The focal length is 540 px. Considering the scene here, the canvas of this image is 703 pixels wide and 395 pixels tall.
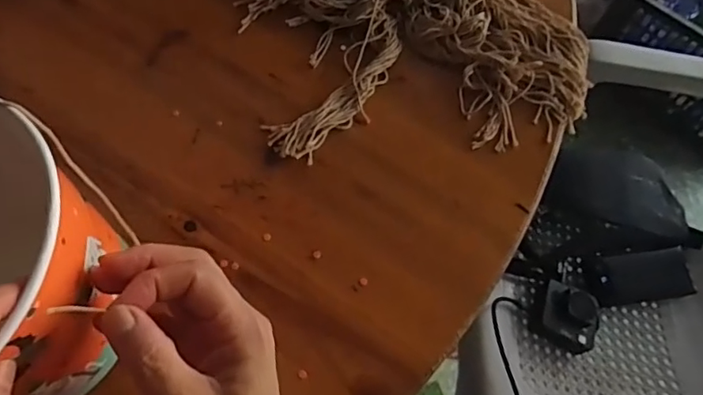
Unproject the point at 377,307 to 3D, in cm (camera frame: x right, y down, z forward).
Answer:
(1.8, 7.6, 38.2)

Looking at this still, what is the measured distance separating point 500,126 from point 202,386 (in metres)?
0.321

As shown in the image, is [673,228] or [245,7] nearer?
[245,7]

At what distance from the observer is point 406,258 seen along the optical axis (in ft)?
1.315

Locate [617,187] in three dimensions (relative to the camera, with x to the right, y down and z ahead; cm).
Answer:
(39.6, -1.7, 82.0)

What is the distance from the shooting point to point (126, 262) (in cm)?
26.0

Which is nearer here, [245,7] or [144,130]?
[144,130]

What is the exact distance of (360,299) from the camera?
383 mm

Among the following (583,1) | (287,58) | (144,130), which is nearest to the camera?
(144,130)

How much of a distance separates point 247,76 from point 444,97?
0.565 ft

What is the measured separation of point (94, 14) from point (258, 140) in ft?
0.681

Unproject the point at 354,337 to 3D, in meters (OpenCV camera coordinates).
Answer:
(0.002, 0.094, 0.372)

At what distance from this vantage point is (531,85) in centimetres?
47.1

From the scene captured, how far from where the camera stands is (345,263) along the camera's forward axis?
394 mm

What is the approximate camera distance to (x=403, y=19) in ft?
1.621

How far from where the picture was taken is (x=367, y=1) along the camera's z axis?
0.484m

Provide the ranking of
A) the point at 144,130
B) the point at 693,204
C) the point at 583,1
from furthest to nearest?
the point at 583,1 > the point at 693,204 > the point at 144,130

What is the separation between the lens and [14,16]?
46.6 centimetres

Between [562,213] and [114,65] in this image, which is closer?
[114,65]

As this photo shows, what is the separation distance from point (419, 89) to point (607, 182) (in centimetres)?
48.4

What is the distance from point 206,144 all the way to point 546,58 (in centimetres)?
30.9

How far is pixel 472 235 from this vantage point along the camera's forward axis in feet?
1.356

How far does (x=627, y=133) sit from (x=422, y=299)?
119.3 centimetres
